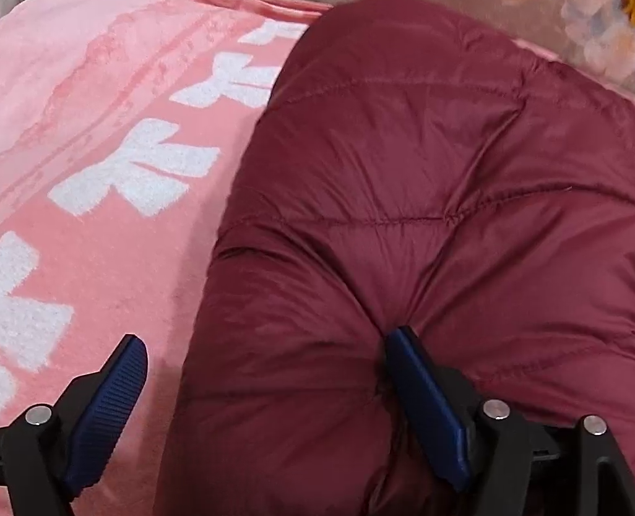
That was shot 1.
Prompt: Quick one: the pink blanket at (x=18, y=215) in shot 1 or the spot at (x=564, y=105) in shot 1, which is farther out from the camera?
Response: the pink blanket at (x=18, y=215) in shot 1

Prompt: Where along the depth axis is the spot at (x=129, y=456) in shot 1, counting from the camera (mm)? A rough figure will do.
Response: 112 millimetres

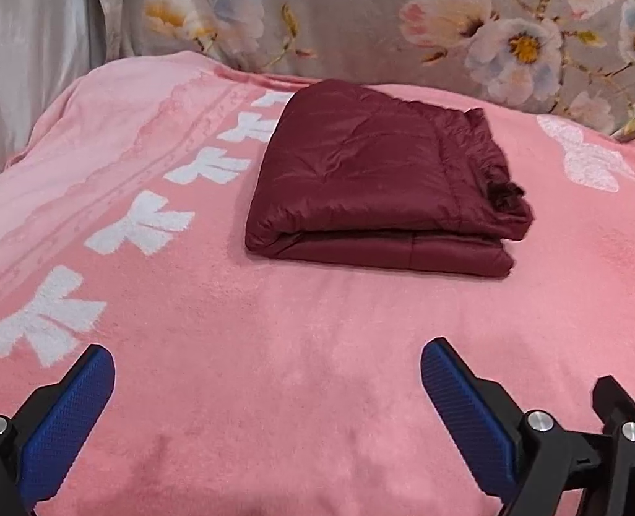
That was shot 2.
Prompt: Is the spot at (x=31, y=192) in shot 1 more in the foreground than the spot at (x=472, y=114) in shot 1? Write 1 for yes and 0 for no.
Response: 0

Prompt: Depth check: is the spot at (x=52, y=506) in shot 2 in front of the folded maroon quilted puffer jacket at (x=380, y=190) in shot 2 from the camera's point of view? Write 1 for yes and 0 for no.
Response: 1

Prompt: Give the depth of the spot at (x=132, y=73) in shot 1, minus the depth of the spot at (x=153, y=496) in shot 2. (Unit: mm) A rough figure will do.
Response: 153 millimetres

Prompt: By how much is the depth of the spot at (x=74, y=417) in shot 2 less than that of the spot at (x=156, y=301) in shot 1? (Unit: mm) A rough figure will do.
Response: 87 millimetres

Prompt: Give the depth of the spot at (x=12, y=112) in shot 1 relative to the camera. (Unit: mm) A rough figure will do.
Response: 277 millimetres

